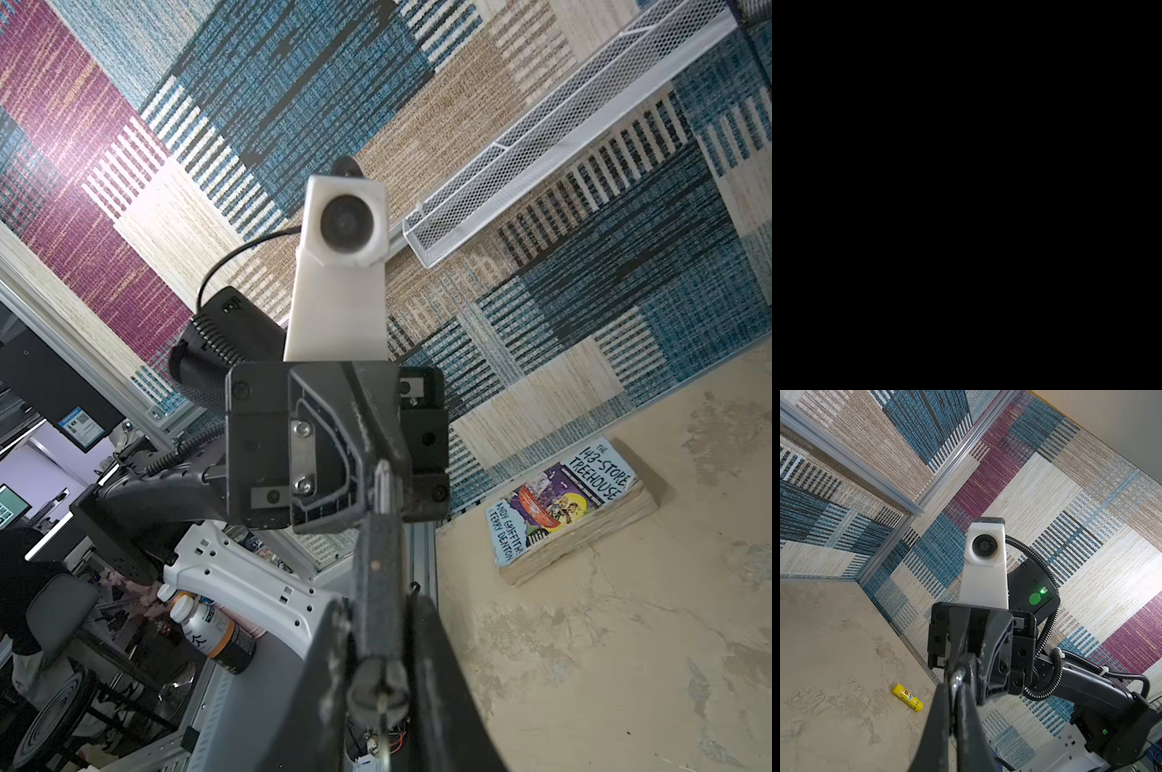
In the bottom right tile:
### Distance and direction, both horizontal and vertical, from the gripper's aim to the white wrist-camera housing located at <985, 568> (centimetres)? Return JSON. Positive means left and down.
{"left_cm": -2.9, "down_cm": -0.4}

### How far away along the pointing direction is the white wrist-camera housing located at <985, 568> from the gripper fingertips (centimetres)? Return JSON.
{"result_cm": 11.6}

